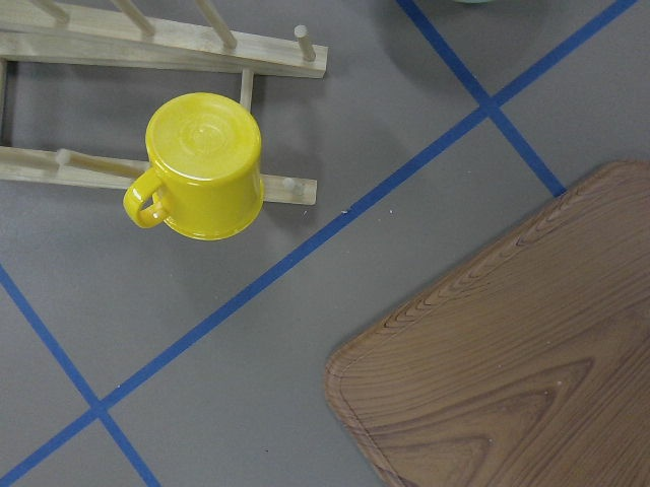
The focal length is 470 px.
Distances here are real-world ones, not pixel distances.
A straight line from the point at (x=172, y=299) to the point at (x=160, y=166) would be 0.155 meters long.
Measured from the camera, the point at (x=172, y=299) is 0.388 meters away.
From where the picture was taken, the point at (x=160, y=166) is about 0.266 meters away.
